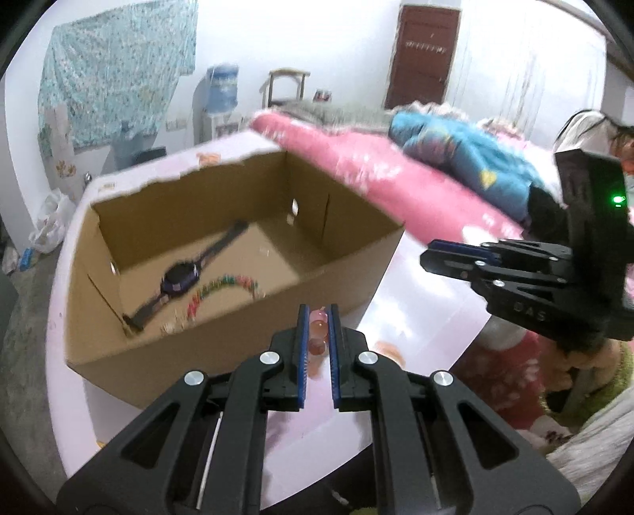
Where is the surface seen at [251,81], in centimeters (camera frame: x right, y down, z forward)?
(-58.4, -147.6, 167.7)

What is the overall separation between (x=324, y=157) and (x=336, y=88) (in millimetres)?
2293

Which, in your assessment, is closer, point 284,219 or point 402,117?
point 284,219

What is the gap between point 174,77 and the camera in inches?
49.12

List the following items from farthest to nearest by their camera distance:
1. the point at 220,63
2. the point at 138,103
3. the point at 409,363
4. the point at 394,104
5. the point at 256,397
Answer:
the point at 394,104 > the point at 220,63 > the point at 138,103 > the point at 409,363 > the point at 256,397

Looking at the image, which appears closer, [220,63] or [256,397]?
[256,397]

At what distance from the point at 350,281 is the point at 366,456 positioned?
172 mm

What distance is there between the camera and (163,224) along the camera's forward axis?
0.282 metres

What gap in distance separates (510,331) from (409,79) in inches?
123.41

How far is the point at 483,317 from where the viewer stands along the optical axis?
0.267m

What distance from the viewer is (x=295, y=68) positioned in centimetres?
181.1

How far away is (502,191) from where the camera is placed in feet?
1.589

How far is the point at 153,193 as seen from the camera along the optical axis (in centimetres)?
25.0

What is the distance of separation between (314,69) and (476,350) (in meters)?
2.561

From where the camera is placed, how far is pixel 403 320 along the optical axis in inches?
10.84

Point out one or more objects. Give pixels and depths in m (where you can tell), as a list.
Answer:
- multicoloured beaded strand (226, 281)
- cardboard box (221, 329): 0.142 m
- watch (180, 275): 0.266 m

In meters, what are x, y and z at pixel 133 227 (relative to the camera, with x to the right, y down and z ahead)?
(-0.246, -0.032, 0.254)

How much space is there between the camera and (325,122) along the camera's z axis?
714mm
